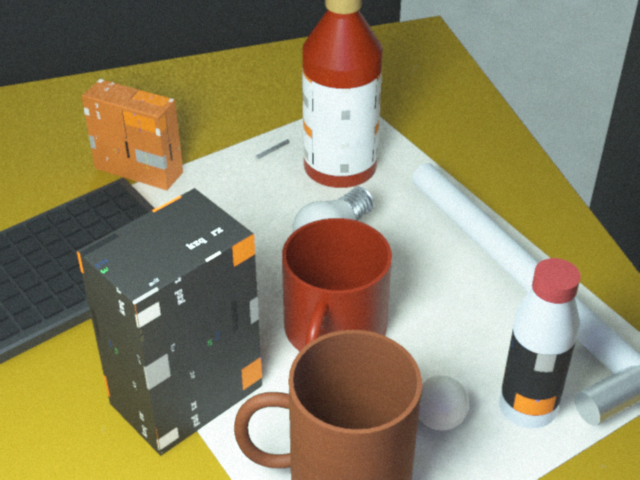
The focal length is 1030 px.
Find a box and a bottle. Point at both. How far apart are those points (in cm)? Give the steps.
Box: at (133, 134), depth ≈ 92.2 cm
Bottle: at (541, 345), depth ≈ 69.4 cm
Difference across the image ≈ 35.6 cm
Depth difference = 92.2 - 69.4 = 22.8 cm
Straight-line distance = sqrt(difference across the image^2 + depth difference^2) = sqrt(35.6^2 + 22.8^2) = 42.3 cm
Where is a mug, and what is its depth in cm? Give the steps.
Location: (345, 398)
Opposite edges: (242, 405), (419, 405)
Span in the image = 419 - 242 = 177 px
True span ≈ 11.4 cm
Distance = focal length * true span / span in the image = 1030 * 11.4 / 177 = 66.3 cm
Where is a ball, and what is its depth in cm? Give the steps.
Location: (443, 402)
Opposite edges: (444, 375), (444, 429)
Span in the image = 429 - 375 = 54 px
True span ≈ 3.8 cm
Distance = focal length * true span / span in the image = 1030 * 3.8 / 54 = 72.5 cm
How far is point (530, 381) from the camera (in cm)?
72.0
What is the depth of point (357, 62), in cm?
87.0
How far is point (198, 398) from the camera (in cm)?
72.9
